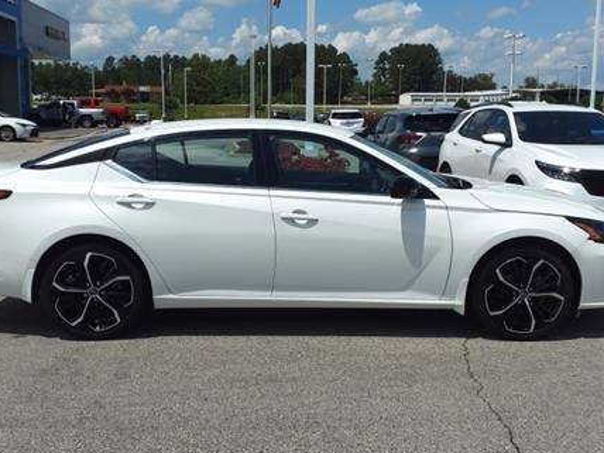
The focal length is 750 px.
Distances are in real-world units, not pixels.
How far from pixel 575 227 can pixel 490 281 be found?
2.36 feet

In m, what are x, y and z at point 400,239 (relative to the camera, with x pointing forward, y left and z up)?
(5.22, -0.68, -0.09)

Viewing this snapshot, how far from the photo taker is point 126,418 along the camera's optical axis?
407 centimetres

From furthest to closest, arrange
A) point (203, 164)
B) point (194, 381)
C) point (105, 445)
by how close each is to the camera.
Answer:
point (203, 164) → point (194, 381) → point (105, 445)

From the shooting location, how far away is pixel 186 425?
3980 millimetres

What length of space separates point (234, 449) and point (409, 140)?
11.7 meters

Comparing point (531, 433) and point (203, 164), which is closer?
point (531, 433)

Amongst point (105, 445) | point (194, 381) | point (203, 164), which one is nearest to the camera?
point (105, 445)

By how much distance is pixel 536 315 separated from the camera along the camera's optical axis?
537 cm

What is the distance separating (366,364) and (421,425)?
3.08ft

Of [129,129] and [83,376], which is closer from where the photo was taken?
[83,376]

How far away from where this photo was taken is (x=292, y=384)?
4548 millimetres

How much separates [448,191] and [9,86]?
49.3 m

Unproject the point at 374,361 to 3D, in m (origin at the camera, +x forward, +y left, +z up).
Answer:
(4.94, -0.48, -0.89)

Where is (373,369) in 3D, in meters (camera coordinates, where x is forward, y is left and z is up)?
(4.81, -0.46, -0.91)

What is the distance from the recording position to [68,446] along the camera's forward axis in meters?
3.74

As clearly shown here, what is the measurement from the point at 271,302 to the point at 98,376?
51.5 inches

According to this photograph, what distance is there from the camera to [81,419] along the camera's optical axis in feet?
13.3

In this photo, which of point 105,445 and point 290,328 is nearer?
point 105,445

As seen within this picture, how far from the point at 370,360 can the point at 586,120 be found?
21.2 ft

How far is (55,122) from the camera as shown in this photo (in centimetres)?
5301

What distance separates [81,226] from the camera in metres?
5.18

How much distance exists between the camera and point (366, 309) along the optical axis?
587 centimetres
